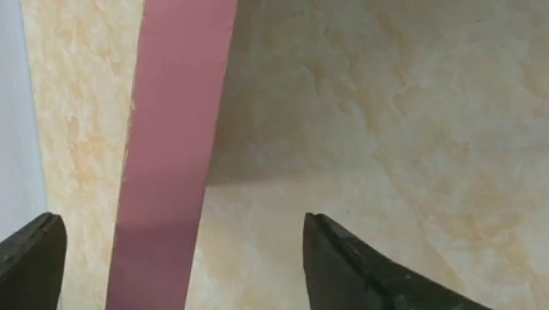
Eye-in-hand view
1. Which is at a greater distance from the camera, the spot at pixel (321, 101) or the spot at pixel (101, 57)?
The spot at pixel (101, 57)
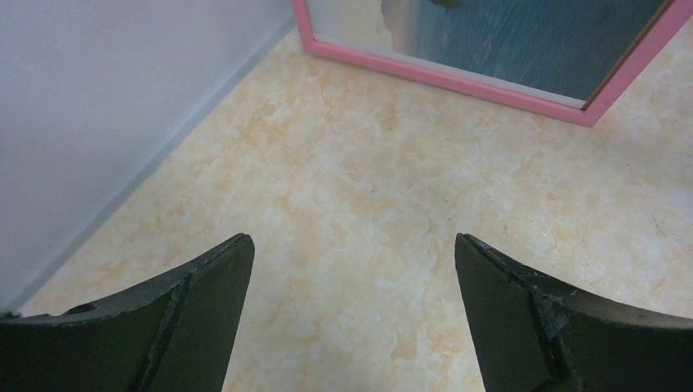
2. Which is at a greater distance from the camera, the spot at pixel (429, 165) or the spot at pixel (281, 45)?
The spot at pixel (281, 45)
